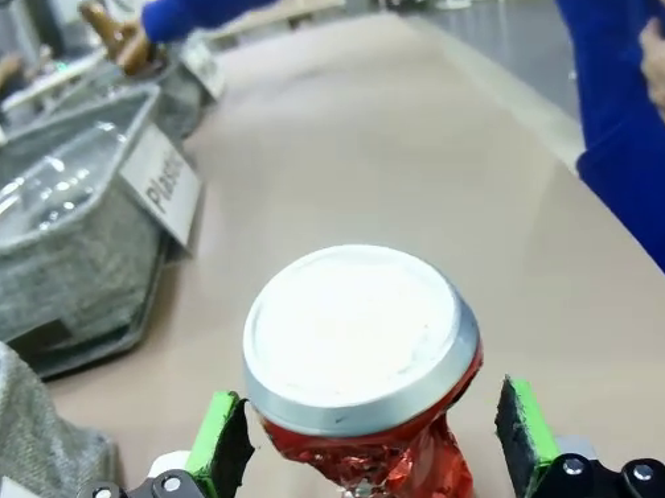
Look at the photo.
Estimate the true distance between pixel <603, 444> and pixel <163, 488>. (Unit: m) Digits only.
0.175
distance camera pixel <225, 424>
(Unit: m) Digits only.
0.120
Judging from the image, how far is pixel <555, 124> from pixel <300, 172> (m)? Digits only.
2.204
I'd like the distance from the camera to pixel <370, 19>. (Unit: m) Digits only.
0.860
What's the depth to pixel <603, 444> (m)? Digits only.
0.172
